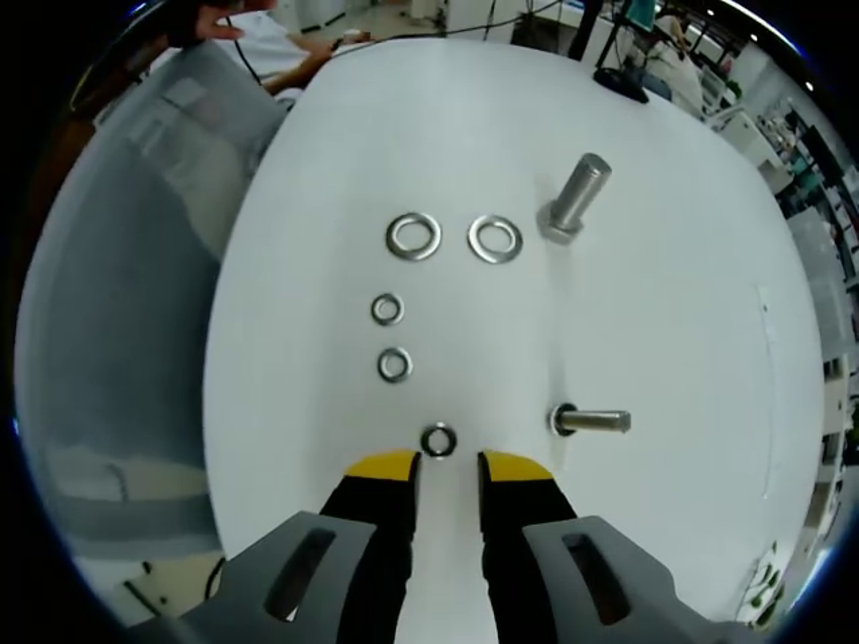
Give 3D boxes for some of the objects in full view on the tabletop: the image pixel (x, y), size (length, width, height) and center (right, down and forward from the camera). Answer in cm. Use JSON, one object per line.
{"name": "silver metal bolt", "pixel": [565, 420], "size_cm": [1.7, 1.4, 6.1], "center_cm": [7.4, 4.7, 11.3]}
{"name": "silver metal bolt", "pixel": [560, 220], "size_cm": [2.9, 2.1, 6.6], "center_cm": [8.4, -7.5, 14.5]}

